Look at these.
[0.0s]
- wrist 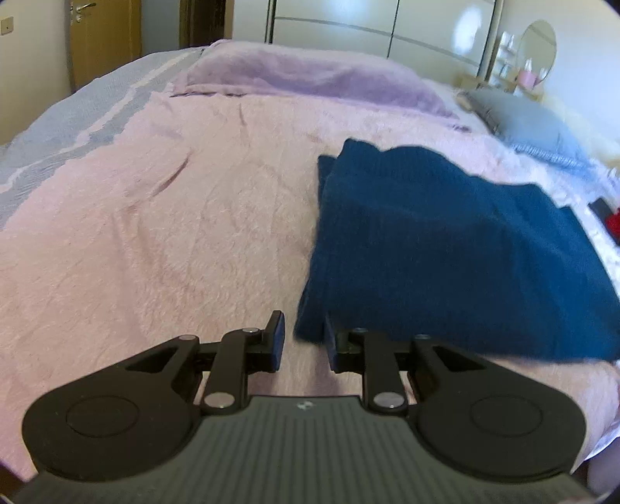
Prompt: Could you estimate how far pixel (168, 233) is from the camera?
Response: 23.8 cm.

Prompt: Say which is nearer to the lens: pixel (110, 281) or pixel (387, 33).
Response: Pixel (110, 281).

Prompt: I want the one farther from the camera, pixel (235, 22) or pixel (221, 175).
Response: Pixel (235, 22).

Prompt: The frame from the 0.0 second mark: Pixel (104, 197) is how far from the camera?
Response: 26.3 cm.

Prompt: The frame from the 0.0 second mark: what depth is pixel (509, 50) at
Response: 145.1 cm.

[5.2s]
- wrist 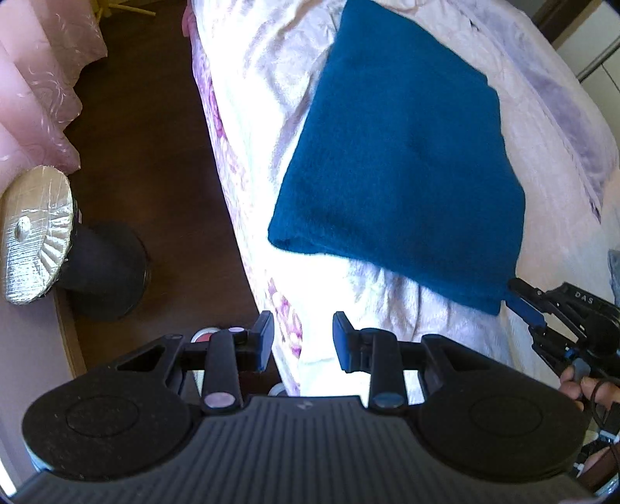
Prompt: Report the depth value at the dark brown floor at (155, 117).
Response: 79.4 cm.

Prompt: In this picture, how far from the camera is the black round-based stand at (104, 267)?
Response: 57.6 cm.

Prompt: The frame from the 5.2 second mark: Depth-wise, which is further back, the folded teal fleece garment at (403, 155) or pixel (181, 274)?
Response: Pixel (181, 274).

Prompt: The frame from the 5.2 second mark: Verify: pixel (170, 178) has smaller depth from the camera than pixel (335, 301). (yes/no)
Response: No.

